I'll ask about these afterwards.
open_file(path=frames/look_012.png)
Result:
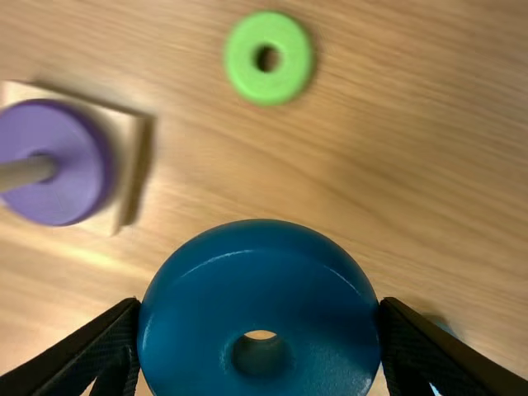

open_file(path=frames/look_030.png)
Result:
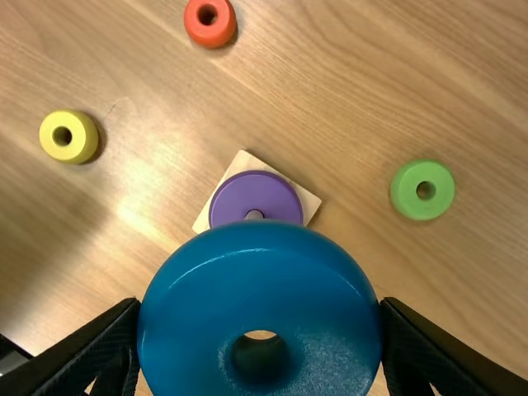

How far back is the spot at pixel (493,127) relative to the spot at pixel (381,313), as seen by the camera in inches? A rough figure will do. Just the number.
8
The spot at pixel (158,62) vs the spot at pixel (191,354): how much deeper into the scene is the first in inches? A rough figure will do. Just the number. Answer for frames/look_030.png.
8
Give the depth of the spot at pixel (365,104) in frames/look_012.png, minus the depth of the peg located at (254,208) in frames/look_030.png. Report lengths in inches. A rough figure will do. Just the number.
-2
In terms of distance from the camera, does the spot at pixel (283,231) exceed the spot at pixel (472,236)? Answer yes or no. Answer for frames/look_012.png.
No
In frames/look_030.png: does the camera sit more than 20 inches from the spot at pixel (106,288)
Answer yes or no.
No
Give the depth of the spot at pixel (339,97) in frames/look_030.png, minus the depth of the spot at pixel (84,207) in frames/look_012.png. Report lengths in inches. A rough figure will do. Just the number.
4
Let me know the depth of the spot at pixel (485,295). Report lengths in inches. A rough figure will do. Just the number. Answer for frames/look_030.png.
12
